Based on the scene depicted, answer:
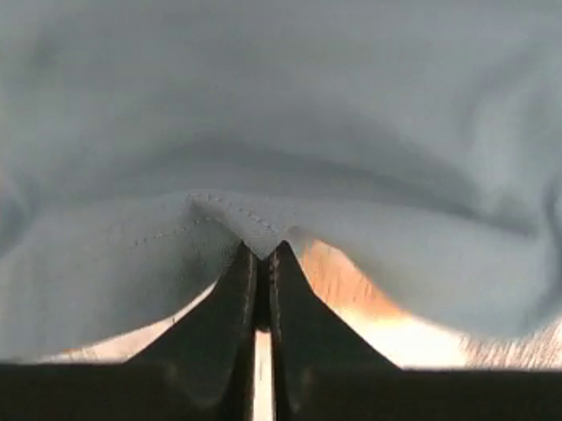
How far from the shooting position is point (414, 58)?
0.222m

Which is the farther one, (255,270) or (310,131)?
(310,131)

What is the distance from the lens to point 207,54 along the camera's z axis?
0.218 meters

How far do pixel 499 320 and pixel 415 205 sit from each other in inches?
2.50

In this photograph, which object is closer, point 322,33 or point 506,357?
point 322,33

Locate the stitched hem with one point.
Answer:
(262,229)

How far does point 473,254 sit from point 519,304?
0.103ft

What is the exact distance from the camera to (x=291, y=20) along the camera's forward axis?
215 millimetres

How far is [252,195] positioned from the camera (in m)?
0.232

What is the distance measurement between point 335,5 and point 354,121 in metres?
0.042

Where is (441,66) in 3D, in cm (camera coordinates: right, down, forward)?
(5.7, -5.1, 22.4)

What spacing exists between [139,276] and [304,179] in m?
0.070

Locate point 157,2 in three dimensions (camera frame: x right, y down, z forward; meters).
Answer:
(-0.042, -0.070, 0.210)

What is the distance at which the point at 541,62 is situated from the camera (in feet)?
0.739

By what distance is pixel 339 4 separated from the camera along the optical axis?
0.703 ft

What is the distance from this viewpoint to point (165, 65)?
8.57 inches

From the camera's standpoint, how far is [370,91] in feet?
0.740

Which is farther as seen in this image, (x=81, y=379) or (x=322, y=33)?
(x=322, y=33)
